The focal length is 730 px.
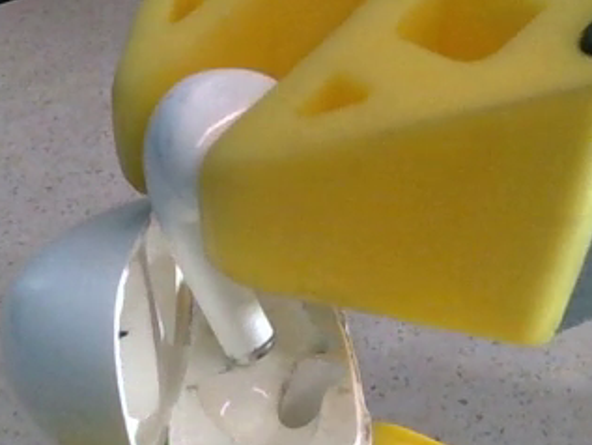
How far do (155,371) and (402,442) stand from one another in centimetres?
2.8

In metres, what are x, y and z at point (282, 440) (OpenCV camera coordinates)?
(-0.001, 0.021, 0.070)

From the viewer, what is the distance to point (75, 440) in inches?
2.57

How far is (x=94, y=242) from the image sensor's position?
0.070m

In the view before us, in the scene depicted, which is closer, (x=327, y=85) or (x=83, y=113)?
(x=327, y=85)

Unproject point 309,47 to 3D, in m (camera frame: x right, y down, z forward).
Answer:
(0.001, -0.021, 0.085)

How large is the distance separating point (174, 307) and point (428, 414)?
0.292 metres

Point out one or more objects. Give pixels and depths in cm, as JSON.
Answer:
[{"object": "white earbud", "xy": [198, 156], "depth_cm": 6.6}]

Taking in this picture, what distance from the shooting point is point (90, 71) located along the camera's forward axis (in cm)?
60.0

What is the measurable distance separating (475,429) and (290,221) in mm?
306

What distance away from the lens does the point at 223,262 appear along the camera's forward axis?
0.227 feet

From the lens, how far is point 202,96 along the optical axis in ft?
0.221

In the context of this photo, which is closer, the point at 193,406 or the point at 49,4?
the point at 193,406

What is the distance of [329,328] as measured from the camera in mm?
84

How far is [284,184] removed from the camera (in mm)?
63

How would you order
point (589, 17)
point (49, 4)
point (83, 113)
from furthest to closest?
point (49, 4) > point (83, 113) > point (589, 17)

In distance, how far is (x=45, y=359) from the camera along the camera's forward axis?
6.4 centimetres
